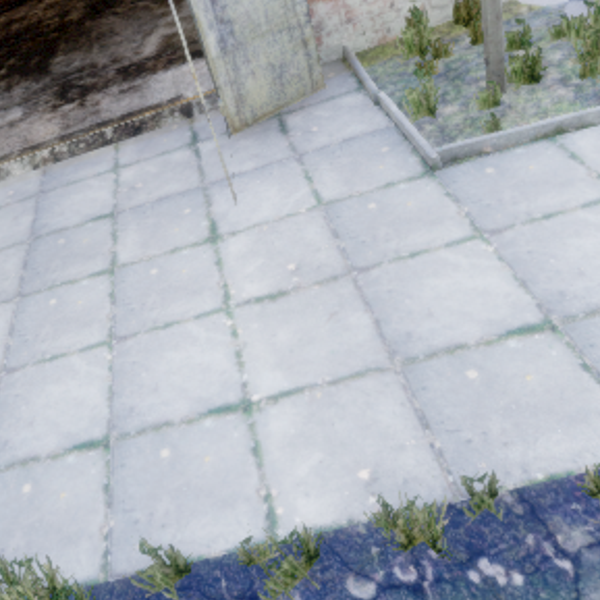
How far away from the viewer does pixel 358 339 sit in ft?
16.0

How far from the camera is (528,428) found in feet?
13.6

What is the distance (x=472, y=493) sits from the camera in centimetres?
383

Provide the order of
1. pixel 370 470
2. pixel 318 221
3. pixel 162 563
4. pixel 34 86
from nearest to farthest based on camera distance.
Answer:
pixel 162 563
pixel 370 470
pixel 318 221
pixel 34 86

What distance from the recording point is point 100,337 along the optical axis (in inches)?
212

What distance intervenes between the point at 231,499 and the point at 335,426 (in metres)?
0.78

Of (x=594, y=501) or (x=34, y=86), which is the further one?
(x=34, y=86)

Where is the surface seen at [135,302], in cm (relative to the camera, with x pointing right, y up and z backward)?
(-144, -1, -564)

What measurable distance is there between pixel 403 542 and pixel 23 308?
3952 mm

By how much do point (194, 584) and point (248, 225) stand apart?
10.7 feet

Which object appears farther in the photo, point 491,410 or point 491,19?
point 491,19

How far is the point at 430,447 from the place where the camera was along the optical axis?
4161mm

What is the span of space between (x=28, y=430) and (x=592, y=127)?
5.25 meters

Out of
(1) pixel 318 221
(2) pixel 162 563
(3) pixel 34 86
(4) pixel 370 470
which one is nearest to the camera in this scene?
(2) pixel 162 563

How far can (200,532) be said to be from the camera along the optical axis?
13.0 ft

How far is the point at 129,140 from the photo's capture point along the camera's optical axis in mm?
8048

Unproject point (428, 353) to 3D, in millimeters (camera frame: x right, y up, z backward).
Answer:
(779, -327, -4665)

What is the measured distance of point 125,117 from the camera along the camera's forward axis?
27.4 feet

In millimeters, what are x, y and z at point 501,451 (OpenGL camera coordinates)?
(1042, -805, -4076)

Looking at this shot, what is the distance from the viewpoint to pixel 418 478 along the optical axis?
13.2ft

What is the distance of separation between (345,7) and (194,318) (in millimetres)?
4742

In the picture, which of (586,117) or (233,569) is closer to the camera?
(233,569)

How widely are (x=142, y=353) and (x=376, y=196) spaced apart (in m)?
2.49
